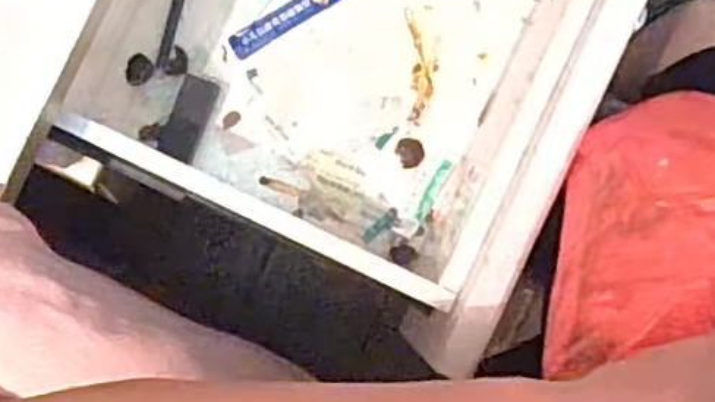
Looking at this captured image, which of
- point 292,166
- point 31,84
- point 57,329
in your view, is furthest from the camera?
point 292,166

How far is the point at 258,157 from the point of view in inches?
24.47

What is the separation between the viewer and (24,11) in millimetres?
434

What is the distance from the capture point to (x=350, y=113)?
628mm

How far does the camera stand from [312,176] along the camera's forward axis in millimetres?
625

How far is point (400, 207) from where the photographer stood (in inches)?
24.59

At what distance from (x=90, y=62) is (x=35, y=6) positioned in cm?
18.1

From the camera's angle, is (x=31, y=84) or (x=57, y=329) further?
(x=57, y=329)

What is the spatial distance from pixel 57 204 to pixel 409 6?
322 millimetres

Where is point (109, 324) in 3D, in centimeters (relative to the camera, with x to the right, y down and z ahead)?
(-17.9, 9.0, 57.2)

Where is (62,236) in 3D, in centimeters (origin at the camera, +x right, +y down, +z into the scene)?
(-24.2, 3.0, 64.3)

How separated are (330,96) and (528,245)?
21.2 centimetres

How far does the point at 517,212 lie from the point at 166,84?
286mm

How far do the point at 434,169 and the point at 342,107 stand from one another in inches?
3.26

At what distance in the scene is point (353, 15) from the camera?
0.630 meters

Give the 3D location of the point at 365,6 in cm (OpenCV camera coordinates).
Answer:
(0.5, -14.9, 63.0)

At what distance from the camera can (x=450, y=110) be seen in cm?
63.1

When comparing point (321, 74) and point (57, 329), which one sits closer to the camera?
point (57, 329)

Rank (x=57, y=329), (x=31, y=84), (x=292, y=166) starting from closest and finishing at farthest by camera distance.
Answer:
(x=31, y=84) < (x=57, y=329) < (x=292, y=166)

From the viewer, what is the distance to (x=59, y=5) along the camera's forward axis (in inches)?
17.21

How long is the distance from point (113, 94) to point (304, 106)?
150 mm

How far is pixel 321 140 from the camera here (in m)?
0.627
